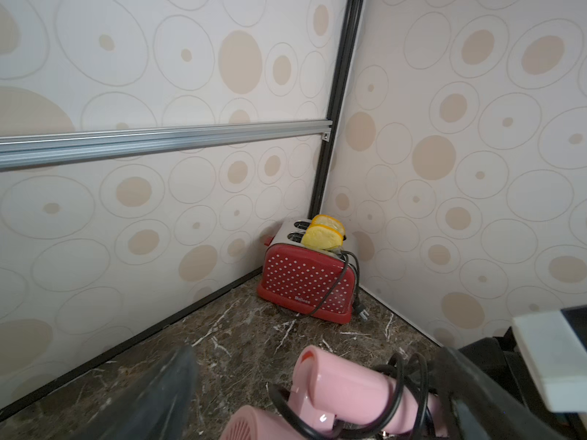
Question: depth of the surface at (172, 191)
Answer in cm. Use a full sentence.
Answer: The distance from the camera to the surface at (172, 191) is 54 centimeters.

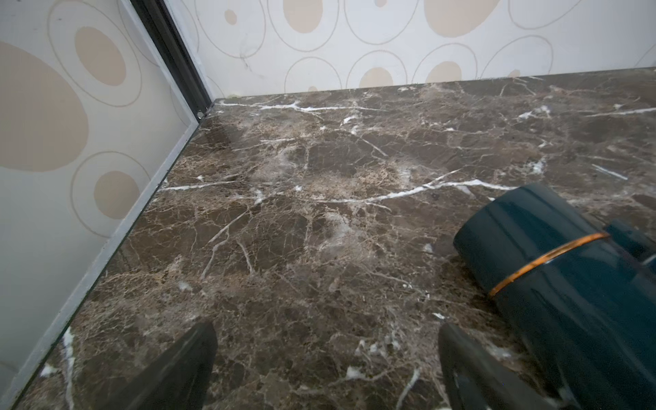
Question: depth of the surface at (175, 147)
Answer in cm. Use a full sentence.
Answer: The distance from the camera to the surface at (175, 147) is 39 centimeters.

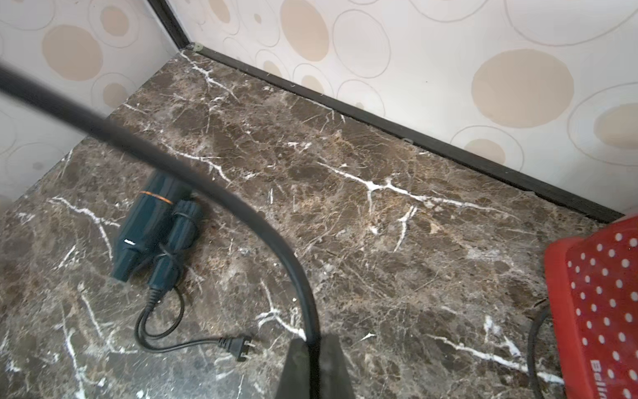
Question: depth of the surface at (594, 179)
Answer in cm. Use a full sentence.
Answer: The distance from the camera to the surface at (594, 179) is 36 centimeters.

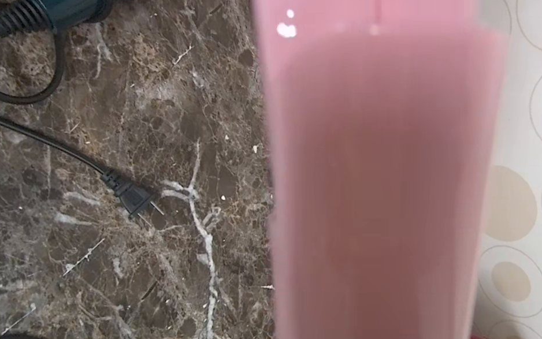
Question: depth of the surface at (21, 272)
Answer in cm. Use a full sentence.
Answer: The distance from the camera to the surface at (21, 272) is 33 centimeters.

